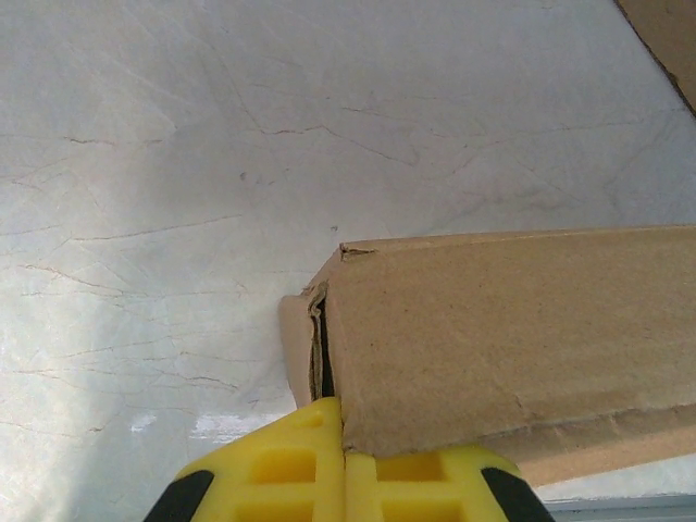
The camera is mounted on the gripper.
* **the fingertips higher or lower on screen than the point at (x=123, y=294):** Lower.
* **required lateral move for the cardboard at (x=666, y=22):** Right.
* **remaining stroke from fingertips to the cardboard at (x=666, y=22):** 0.27 m.
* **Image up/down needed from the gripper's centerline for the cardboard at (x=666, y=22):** Up.
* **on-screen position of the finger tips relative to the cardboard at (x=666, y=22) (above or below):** Below.
